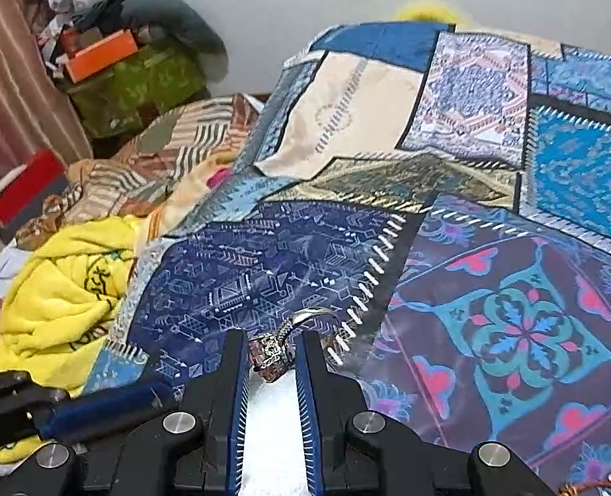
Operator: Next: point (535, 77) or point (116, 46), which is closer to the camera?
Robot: point (535, 77)
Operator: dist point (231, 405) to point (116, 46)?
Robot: 1555 mm
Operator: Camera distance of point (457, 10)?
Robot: 1115 mm
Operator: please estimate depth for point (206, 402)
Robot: 84 mm
